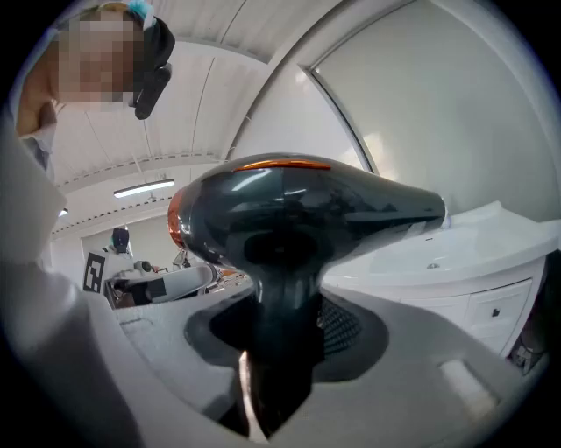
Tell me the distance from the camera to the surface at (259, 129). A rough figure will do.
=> 1671 mm
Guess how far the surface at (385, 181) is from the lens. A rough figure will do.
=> 73 mm
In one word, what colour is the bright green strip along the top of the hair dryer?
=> Orange
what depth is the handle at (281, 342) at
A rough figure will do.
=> 73 mm
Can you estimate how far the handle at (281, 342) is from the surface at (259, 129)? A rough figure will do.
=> 2160 mm
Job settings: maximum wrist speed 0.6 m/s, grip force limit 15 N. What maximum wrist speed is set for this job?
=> The maximum wrist speed is set to 0.6 m/s.
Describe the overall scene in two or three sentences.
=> A fisheye view shows a dark, glossy hair dryer with orange accents held upright in the foreground, inside a bright room with a pale ribbed ceiling. A white sink and cabinet stand on the right, and a person with a blurred face leans in at the upper left. Another person and some equipment can be seen in the background on the left.
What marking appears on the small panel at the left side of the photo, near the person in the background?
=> It has a bold black-and-white blocky pattern, like a square visual marker.
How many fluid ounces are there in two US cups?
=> 16 fluid ounces
